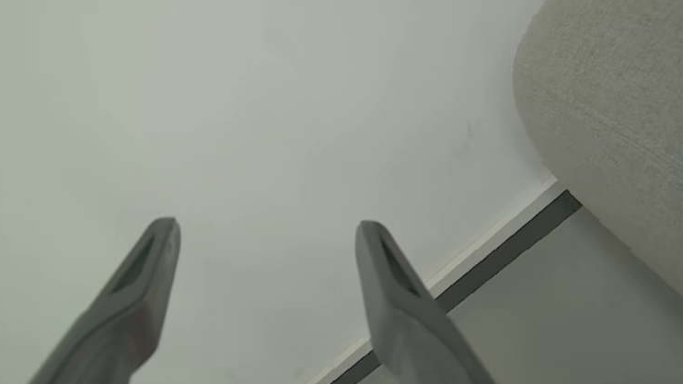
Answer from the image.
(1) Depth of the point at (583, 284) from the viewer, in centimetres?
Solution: 60.3 centimetres
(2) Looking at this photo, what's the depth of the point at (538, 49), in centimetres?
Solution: 38.3 centimetres
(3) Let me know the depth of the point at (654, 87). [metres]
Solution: 0.270 metres
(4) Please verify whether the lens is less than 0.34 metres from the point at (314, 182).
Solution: No
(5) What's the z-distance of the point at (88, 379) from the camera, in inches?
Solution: 2.6 inches
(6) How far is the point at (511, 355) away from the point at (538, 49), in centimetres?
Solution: 41.2 centimetres
